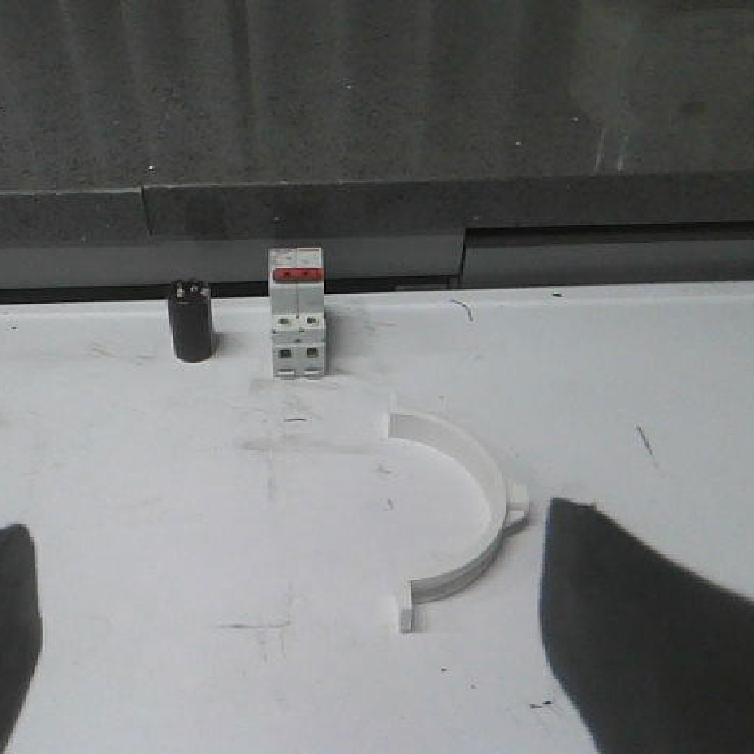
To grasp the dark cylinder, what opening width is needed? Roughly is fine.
about 1 in

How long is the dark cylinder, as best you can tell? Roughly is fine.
about 2 in

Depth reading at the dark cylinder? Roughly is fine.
about 20 in

